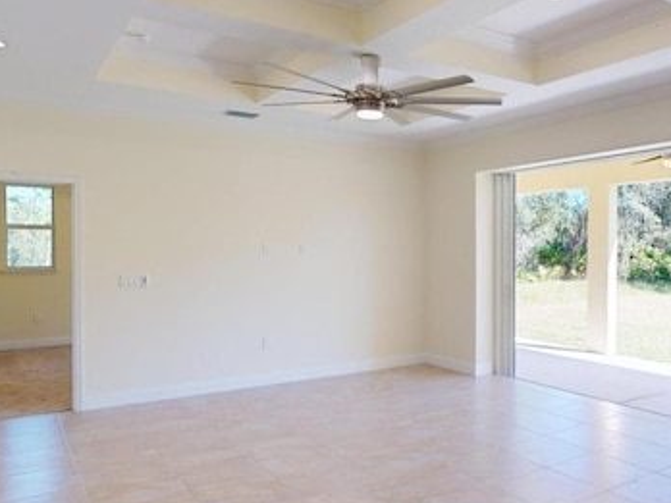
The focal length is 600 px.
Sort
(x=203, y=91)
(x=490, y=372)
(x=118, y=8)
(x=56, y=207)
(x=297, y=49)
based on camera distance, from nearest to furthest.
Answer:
(x=118, y=8) → (x=297, y=49) → (x=203, y=91) → (x=490, y=372) → (x=56, y=207)

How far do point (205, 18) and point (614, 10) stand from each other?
8.43ft

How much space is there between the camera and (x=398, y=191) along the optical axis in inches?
285

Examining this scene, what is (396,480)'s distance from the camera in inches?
142

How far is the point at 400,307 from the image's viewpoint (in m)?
7.26

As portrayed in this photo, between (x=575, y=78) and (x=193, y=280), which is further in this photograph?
(x=193, y=280)

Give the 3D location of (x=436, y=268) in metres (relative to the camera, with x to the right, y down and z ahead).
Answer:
(1.22, 0.23, 7.27)

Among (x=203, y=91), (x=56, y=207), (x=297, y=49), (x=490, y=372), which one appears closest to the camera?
(x=297, y=49)

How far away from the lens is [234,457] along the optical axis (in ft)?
13.3

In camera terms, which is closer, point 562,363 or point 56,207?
point 562,363

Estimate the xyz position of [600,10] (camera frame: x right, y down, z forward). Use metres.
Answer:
(1.69, -1.52, 3.97)

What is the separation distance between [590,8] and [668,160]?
380cm

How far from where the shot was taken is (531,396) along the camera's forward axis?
5794 millimetres

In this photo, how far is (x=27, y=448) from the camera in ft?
14.0

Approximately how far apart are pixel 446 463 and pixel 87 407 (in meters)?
3.22

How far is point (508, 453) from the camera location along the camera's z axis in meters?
4.10

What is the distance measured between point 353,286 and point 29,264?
5089 mm

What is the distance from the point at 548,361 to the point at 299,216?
151 inches

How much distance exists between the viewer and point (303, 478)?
365cm

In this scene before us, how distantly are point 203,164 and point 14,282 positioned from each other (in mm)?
4536

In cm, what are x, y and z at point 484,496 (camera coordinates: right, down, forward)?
(86, 141, 336)

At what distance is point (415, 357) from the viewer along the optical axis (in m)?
7.36

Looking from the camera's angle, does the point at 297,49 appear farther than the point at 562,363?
No
